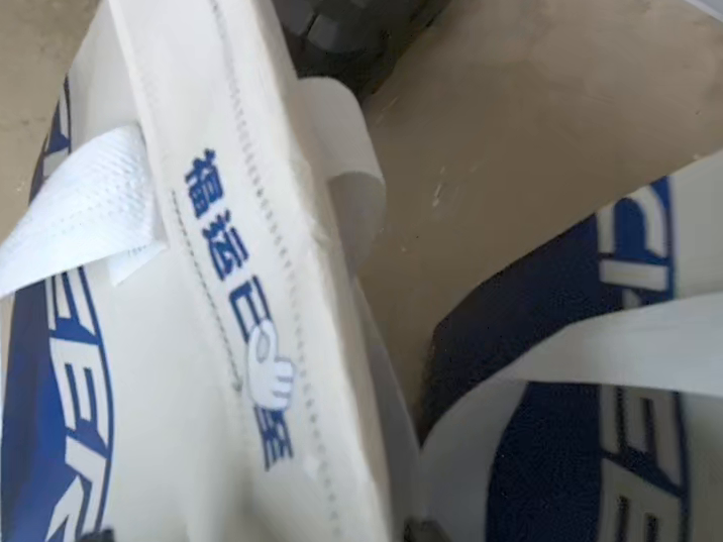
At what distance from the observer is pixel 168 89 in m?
0.123

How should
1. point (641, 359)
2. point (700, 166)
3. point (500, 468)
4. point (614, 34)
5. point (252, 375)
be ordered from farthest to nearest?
point (614, 34) > point (500, 468) > point (700, 166) > point (641, 359) > point (252, 375)

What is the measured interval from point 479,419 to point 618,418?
0.037m

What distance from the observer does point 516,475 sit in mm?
234

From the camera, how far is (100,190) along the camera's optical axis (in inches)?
5.46

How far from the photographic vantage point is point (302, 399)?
0.100m

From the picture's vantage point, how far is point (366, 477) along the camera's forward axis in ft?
0.304

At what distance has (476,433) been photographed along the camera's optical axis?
0.224 metres

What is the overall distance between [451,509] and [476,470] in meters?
0.015

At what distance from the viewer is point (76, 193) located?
0.140 metres

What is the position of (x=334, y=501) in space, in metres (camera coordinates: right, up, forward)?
(-0.004, -0.028, 0.095)

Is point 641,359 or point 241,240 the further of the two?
point 641,359

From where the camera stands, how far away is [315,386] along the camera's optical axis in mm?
99

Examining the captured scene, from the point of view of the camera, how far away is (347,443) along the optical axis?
9.4 centimetres

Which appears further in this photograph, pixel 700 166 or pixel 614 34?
pixel 614 34

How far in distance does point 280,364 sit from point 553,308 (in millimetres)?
155

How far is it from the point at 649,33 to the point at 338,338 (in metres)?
0.431

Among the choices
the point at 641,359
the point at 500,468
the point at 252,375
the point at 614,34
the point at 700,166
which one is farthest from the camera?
the point at 614,34

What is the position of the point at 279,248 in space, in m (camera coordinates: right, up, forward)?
(-0.014, 0.004, 0.106)

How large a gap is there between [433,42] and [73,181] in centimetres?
33.8

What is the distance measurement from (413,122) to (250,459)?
334 mm

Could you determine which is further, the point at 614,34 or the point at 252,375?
the point at 614,34

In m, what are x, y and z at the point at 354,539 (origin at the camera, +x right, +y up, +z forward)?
(-0.002, -0.031, 0.092)
